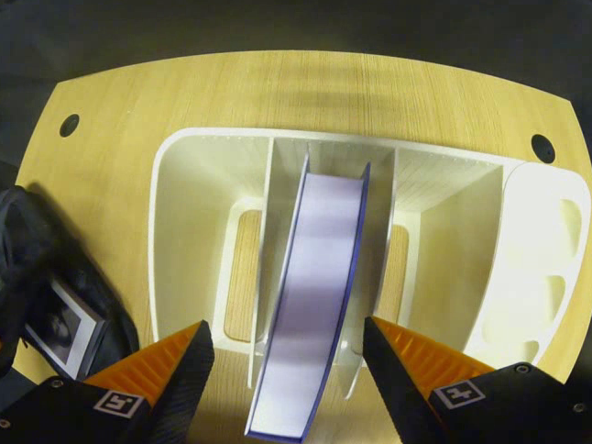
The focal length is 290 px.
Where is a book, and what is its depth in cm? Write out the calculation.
Location: (311, 286)
Edge pixels: (279, 293), (346, 308)
Apparent size = √((346 − 279)² + (308 − 293)²) = 69 px
Physical size ≈ 2.9 cm
Distance from the camera = focal length × physical size ÷ apparent size = 290 × 2.9 ÷ 69 = 12.2 cm
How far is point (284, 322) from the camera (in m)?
0.12
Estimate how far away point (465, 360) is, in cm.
8.3
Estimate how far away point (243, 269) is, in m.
0.36
